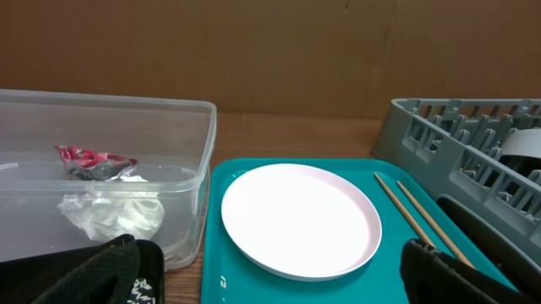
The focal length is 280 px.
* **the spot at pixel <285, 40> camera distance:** 54 cm
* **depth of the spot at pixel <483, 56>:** 60 cm
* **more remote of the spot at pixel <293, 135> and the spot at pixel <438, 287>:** The spot at pixel <293, 135>
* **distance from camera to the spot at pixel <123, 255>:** 9 cm
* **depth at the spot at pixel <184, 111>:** 36 cm
